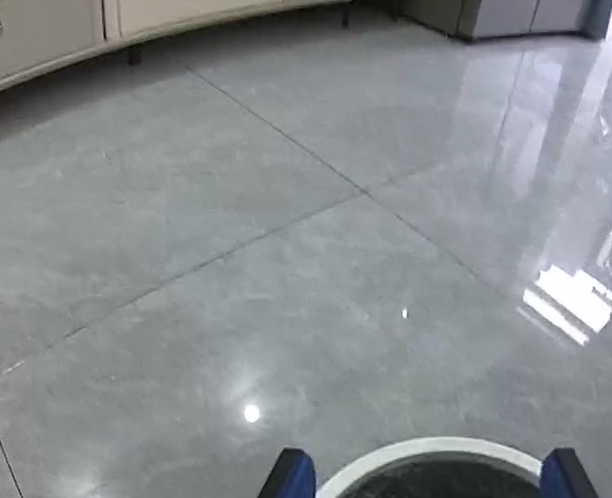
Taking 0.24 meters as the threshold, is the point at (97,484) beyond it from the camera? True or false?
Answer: true
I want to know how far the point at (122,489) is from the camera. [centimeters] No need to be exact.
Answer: 58
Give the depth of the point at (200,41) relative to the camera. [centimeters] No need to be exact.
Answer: 171
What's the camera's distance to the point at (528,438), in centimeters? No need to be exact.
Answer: 63
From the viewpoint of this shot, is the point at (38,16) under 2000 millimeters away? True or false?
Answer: true
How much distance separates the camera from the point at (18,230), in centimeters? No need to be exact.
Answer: 96
